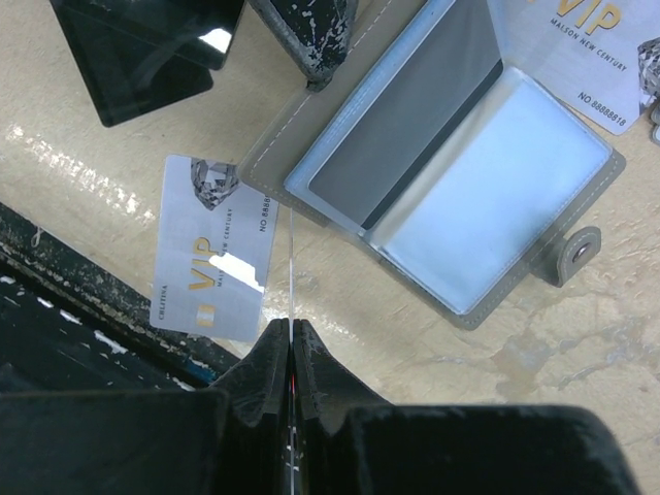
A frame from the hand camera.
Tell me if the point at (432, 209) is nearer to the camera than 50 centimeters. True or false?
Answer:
true
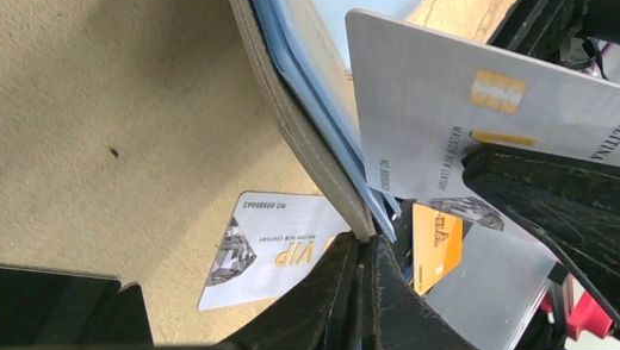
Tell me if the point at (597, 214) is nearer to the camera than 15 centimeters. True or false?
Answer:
true
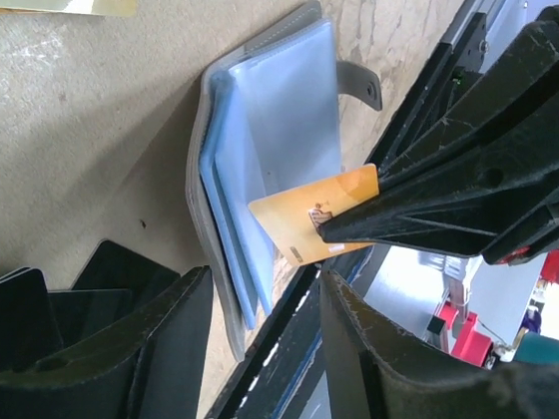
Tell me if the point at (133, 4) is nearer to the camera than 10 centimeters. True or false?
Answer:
false
